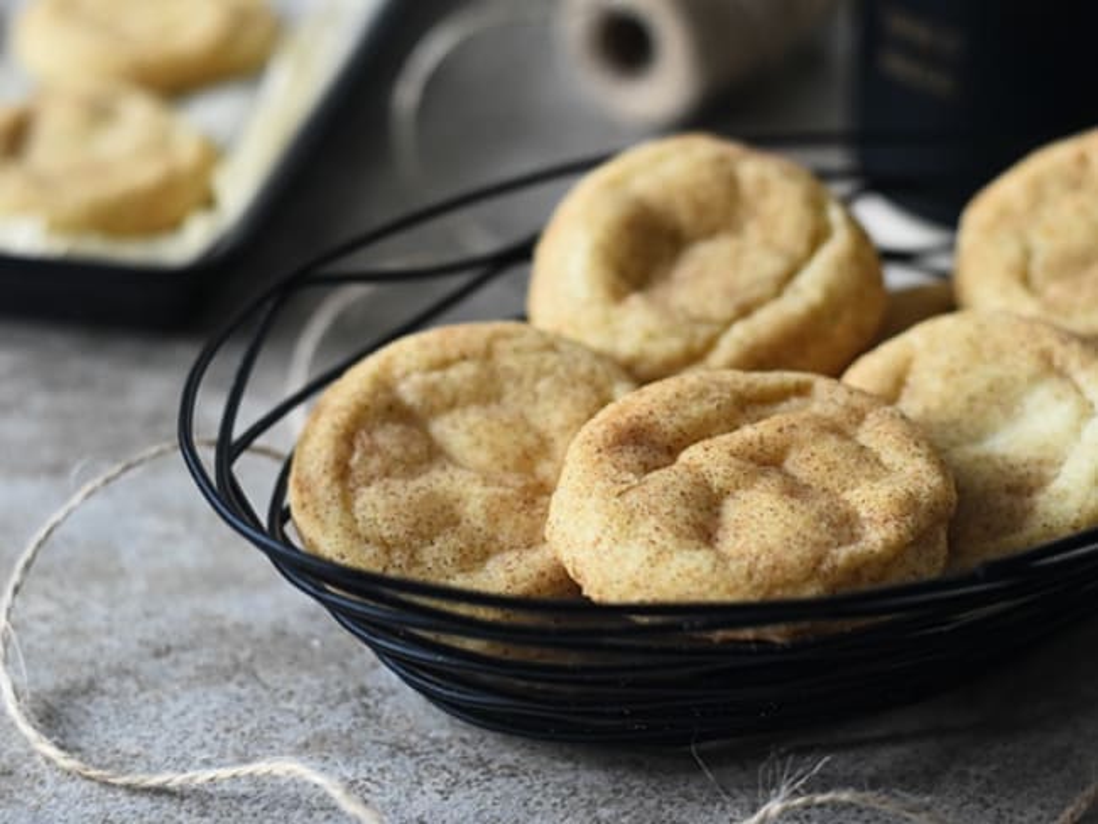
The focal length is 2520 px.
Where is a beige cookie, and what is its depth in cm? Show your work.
Location: (749, 492)
Opposite edges: (553, 498), (951, 485)
Size in the image = sqrt((951 - 553)^2 + (498 - 485)^2) = 398 px
Actual size ≈ 7.3 cm
Distance from the camera = focal length * actual size / size in the image = 2520 * 7.3 / 398 = 46.2 cm
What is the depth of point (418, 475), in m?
0.493
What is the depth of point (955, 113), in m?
0.679
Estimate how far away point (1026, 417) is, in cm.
49.8
